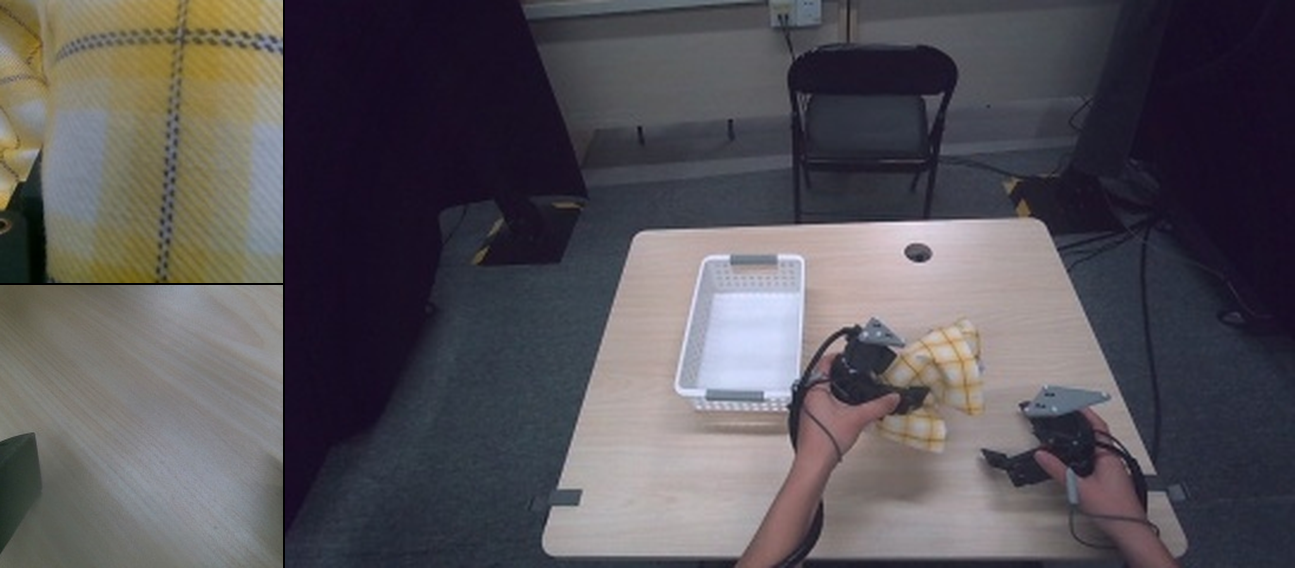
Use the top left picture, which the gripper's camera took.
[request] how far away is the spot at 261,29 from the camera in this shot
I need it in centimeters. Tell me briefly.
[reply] The spot at 261,29 has a depth from the camera of 6.0 cm.
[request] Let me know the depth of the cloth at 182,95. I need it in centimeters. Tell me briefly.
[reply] Along the camera's viewing axis, the cloth at 182,95 is 6.0 cm out.
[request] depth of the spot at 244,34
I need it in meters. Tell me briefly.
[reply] The range from the camera to the spot at 244,34 is 0.060 m.
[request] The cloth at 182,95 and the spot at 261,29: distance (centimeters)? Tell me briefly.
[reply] The cloth at 182,95 and the spot at 261,29 are 1.5 cm apart.
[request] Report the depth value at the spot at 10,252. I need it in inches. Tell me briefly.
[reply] From the lens, the spot at 10,252 is about 2.7 in away.
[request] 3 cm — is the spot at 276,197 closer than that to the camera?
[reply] No
